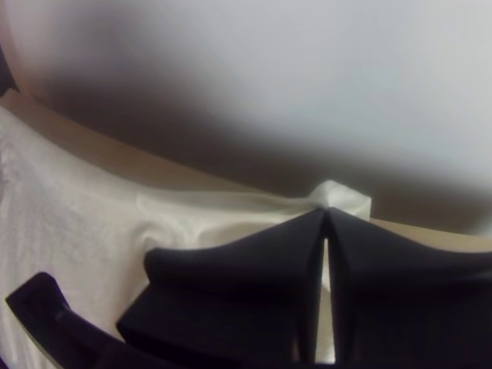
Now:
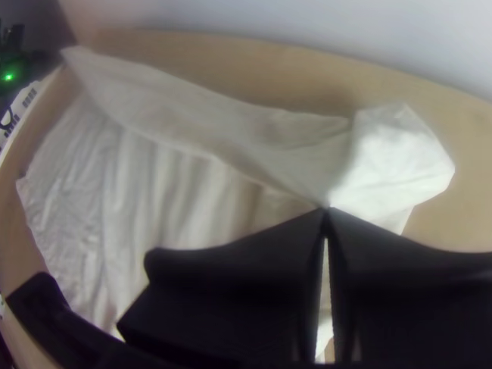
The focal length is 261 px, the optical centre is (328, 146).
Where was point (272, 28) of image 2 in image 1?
[153, 98]
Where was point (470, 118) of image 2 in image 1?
hidden
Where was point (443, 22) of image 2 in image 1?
[392, 91]
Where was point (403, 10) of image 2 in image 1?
[322, 74]
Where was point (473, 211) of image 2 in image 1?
out of view
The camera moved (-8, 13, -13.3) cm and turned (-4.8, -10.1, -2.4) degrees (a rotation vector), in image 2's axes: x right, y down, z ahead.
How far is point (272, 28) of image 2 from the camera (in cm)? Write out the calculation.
Same point in image 1: (153, 98)
Lens distortion: too large to triangulate
Depth ≈ 47.4 cm
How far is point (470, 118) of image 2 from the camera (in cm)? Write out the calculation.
Same point in image 1: hidden, so can't triangulate
Depth ≈ 29.4 cm
